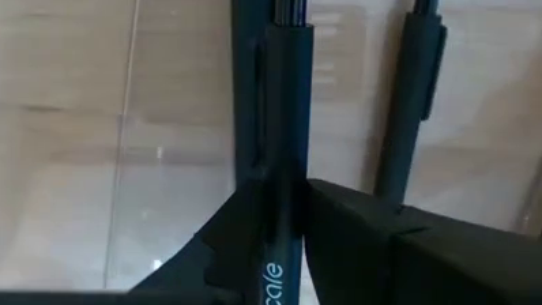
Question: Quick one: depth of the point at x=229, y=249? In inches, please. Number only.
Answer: 2.7

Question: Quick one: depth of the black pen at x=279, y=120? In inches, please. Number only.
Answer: 3.9

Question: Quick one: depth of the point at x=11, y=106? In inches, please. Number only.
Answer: 4.9

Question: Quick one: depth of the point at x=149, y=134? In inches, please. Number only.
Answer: 5.3

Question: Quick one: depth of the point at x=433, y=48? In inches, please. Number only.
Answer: 5.3

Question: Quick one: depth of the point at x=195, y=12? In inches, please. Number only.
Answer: 4.8

